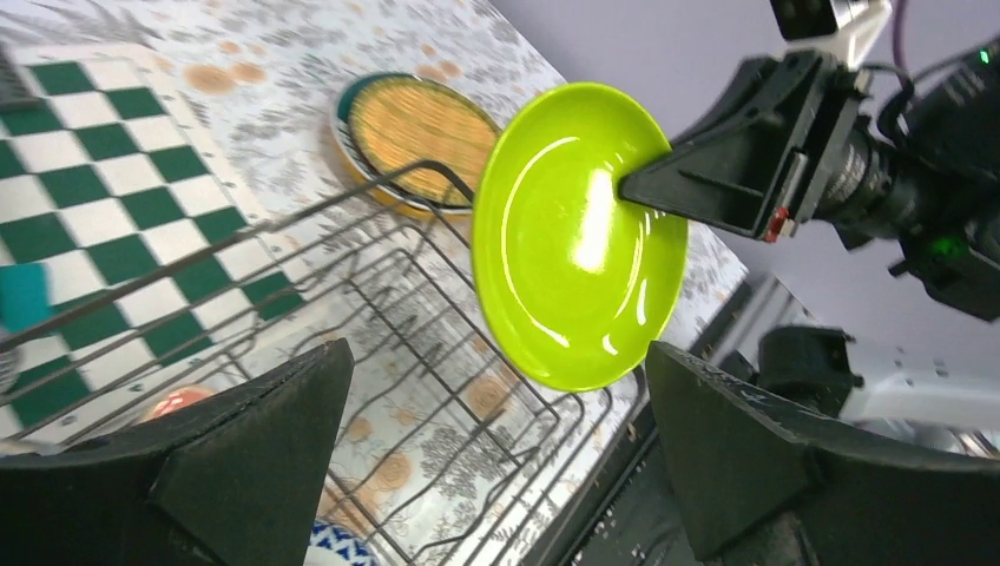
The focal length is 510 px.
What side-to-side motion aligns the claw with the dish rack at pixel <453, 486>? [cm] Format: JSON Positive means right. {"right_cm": -3.6}
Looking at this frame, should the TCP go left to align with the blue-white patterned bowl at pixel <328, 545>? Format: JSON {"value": true}
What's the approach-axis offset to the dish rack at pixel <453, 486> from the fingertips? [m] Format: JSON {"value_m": 0.052}
